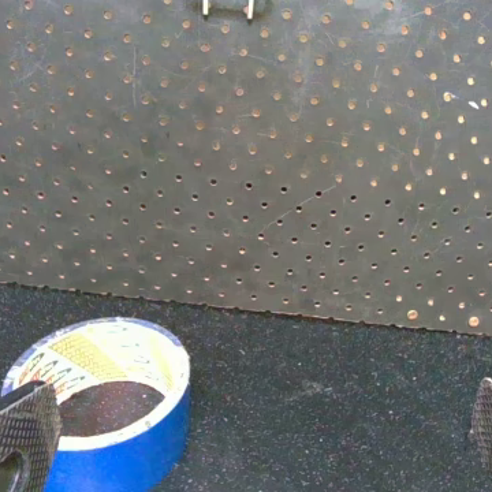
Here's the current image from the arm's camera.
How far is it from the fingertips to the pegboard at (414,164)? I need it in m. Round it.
0.27 meters.

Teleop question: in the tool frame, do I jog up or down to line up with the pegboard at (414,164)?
Down.

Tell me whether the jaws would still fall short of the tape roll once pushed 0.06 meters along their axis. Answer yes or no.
Yes.

